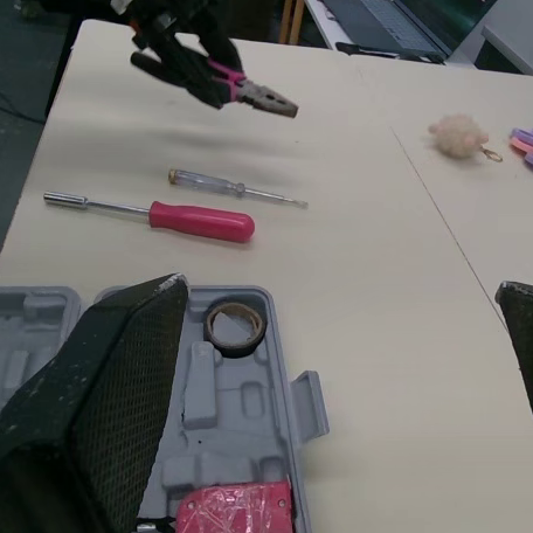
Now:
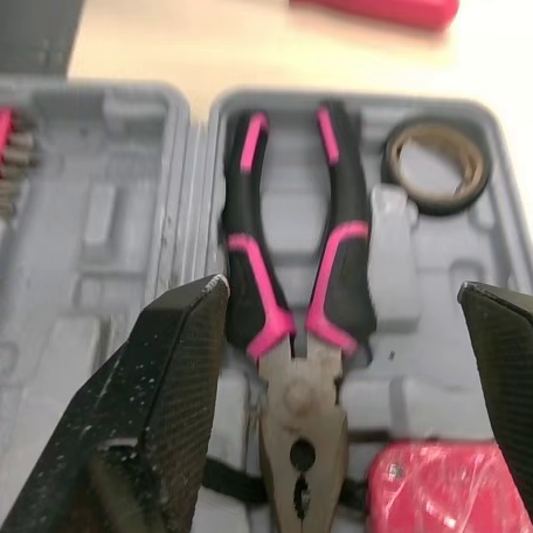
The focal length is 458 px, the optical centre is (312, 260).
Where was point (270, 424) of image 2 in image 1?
hidden
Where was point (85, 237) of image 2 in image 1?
[5, 385]
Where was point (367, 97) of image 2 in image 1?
[194, 287]
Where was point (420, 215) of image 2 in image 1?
[223, 357]
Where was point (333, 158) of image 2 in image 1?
hidden
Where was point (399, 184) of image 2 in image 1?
[210, 339]
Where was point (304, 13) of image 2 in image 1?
[163, 234]
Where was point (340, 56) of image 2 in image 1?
[184, 261]
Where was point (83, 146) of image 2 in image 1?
[7, 327]
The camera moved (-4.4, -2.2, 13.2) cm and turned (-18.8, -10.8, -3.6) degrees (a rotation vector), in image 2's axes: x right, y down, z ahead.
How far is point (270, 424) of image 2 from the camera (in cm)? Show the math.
Same point in image 1: hidden, so can't triangulate
Depth ≈ 13.6 cm
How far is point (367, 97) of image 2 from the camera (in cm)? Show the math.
Same point in image 1: (194, 287)
Lens distortion: small
Without the rotation = (194, 287) rotated by (18.8, 10.8, 3.6) degrees = (284, 130)
Parallax in x = 284 − 367 = -83 px
Pixels from centre = 284 − 312 = -28 px
Depth = (focal length × move right − pixels from centre × move ahead) ÷ parallax = (458 × (-4.4) − (-28) × 13.2) ÷ (-83) = (-2015.2 − (-369.6)) ÷ (-83) = -1645.6 ÷ (-83) = 19.8 cm
